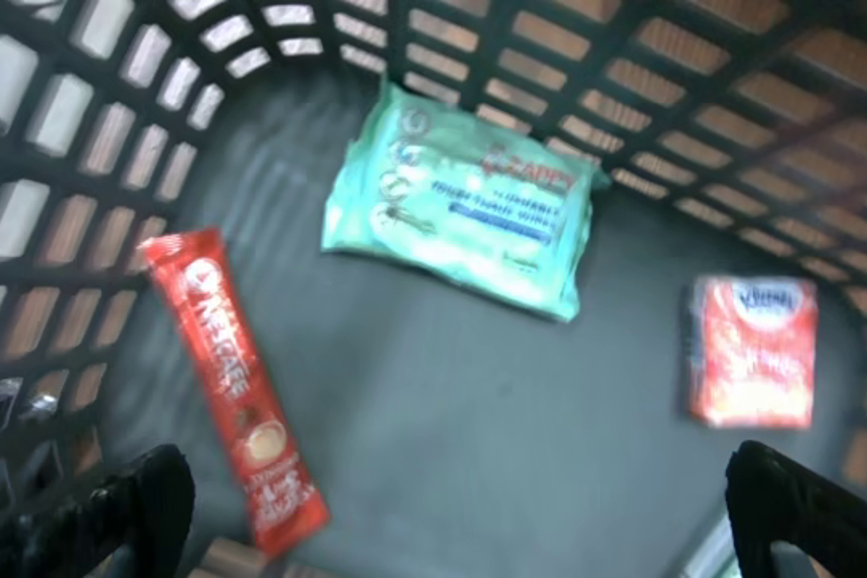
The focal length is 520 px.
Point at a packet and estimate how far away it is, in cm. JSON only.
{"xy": [183, 256], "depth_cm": 23.8}
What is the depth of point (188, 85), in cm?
21.7
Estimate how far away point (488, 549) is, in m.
0.27
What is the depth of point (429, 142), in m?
0.24
